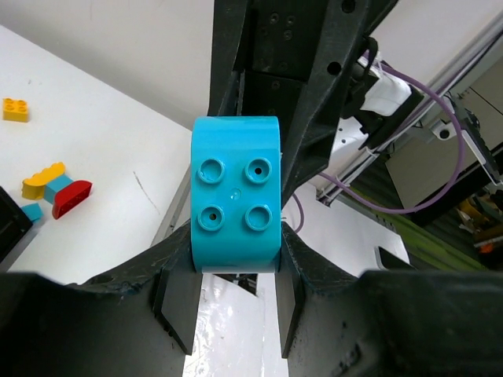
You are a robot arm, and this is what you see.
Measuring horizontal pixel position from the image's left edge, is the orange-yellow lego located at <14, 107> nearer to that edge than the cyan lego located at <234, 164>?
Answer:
Yes.
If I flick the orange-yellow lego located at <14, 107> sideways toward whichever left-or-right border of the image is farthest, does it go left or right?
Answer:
Right.
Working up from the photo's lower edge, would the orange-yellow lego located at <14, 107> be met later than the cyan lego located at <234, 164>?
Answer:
Yes.
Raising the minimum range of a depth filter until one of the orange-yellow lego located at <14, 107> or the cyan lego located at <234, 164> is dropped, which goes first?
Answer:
The cyan lego.
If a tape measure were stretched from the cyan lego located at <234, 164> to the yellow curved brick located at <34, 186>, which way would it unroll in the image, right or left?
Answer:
Left.
